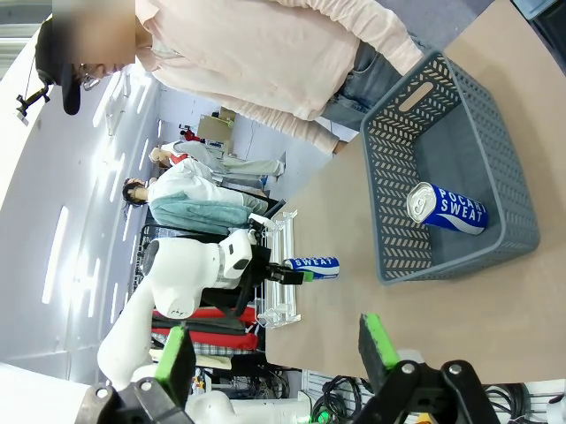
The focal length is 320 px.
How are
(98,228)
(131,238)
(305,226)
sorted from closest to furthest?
(305,226), (98,228), (131,238)

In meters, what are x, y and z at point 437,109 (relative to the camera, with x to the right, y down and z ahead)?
(0.279, -0.197, 0.513)

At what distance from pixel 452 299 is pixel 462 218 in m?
0.148

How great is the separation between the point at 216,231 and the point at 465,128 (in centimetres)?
170.0

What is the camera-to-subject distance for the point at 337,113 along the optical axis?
837 millimetres

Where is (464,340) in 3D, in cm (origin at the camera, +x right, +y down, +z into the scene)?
(27.9, 18.8, 41.4)

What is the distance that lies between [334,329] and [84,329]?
12.276ft

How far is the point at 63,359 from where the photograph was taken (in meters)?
2.666

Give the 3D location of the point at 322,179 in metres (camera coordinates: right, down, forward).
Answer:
(0.119, -0.118, 0.972)

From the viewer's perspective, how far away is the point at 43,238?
7.889 feet

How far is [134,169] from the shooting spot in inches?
185.94

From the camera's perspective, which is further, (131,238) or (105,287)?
(131,238)

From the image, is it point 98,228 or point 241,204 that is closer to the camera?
point 241,204

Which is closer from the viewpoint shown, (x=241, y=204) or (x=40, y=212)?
(x=241, y=204)

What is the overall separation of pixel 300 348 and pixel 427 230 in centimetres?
59.5

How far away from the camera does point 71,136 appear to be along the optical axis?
105.12 inches

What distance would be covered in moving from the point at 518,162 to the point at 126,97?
4580 millimetres

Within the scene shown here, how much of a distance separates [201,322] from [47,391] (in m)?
0.994

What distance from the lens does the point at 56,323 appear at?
102.31 inches

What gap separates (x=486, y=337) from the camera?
37.6 centimetres

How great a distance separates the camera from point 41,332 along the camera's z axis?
91.02 inches

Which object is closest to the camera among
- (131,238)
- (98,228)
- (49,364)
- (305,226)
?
(305,226)

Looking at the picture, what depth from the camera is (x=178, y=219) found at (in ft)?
6.149
